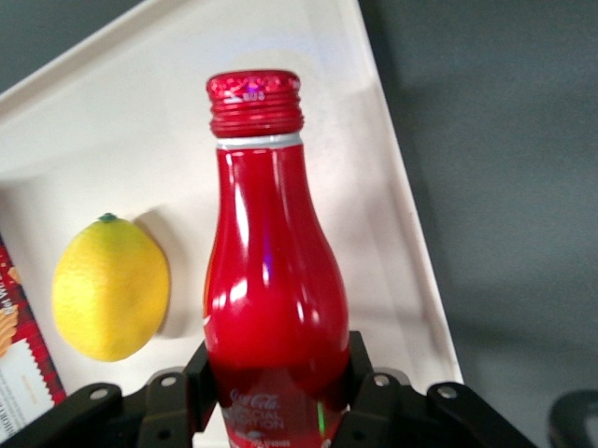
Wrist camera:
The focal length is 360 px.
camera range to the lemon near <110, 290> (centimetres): 17.5
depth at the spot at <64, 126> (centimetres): 21.9
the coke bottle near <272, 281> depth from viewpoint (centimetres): 10.9
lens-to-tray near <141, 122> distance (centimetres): 19.9
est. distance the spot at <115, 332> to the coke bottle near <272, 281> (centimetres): 11.9
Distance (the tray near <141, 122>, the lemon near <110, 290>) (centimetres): 9.3
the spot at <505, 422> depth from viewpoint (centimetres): 8.6
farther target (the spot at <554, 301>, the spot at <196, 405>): spot at <554, 301>
